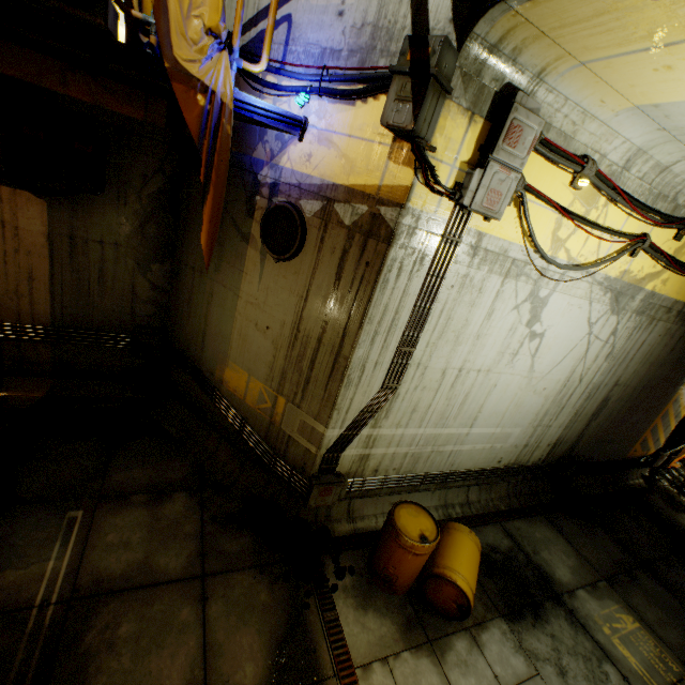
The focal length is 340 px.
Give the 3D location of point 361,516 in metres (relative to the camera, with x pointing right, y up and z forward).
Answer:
(0.35, -3.24, 6.38)

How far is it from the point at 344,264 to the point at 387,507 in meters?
4.83

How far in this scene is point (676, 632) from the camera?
629 centimetres

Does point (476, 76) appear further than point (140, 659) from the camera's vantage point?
No

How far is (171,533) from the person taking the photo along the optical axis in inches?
205

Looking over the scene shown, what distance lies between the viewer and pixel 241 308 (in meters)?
5.76

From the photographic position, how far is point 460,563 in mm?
5293

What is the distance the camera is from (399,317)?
4719 mm

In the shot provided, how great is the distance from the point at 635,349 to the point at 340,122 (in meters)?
7.59

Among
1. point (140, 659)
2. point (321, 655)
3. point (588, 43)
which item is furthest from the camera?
point (321, 655)

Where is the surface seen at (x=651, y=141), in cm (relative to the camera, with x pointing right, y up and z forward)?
(412, 268, 457)

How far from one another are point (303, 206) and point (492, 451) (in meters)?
6.14

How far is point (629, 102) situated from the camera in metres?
3.92

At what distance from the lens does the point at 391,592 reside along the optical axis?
531 centimetres

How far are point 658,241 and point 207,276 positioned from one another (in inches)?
311

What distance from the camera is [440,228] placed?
4289 mm

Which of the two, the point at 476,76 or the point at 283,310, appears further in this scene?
the point at 283,310

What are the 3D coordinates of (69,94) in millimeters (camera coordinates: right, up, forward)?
(-4020, 3643, 5035)

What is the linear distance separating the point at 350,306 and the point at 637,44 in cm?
363

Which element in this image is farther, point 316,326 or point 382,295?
point 316,326

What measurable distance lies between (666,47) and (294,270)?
14.1ft

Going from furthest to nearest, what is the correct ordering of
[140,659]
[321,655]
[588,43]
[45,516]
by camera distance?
[45,516] → [321,655] → [140,659] → [588,43]

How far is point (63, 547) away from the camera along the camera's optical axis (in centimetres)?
461
